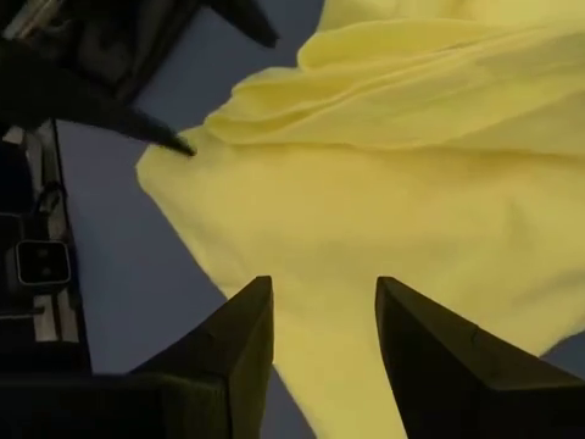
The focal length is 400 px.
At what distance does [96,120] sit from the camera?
0.508 ft

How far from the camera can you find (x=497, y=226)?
0.15 metres

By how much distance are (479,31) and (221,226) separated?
0.476ft

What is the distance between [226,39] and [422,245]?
0.21m

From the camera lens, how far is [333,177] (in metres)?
0.18

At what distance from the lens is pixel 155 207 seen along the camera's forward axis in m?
0.32

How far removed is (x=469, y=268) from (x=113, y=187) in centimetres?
31.3

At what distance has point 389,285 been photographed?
9.5 cm

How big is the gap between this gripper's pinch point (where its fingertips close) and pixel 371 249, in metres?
0.07

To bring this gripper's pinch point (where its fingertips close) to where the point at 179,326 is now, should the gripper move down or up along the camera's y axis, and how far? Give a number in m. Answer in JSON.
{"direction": "down", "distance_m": 0.060}

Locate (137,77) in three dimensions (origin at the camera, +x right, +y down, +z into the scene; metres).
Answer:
(-0.130, -0.119, 0.327)

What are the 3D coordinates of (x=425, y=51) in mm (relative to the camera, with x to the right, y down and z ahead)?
(57, -71, 168)

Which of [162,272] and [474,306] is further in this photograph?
[162,272]

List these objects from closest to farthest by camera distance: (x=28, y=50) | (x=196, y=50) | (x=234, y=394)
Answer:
(x=234, y=394) < (x=28, y=50) < (x=196, y=50)

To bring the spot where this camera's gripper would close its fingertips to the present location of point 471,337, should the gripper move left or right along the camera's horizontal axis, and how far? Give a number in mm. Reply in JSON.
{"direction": "right", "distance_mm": 22}

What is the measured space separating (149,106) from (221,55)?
87 millimetres

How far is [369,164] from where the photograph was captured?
172 mm

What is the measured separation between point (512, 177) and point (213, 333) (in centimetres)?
12.9

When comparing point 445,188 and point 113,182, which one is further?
point 113,182

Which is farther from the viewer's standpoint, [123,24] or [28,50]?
[123,24]

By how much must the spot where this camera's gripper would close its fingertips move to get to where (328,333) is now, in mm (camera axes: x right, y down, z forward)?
(9, 38, 88)

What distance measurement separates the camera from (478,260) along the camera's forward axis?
15.4 cm

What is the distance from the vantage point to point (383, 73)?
0.16 metres

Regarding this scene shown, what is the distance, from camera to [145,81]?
0.33 m

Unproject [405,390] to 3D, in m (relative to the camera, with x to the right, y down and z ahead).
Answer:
(0.024, 0.037, 0.085)

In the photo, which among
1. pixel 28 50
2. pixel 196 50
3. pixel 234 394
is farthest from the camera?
pixel 196 50
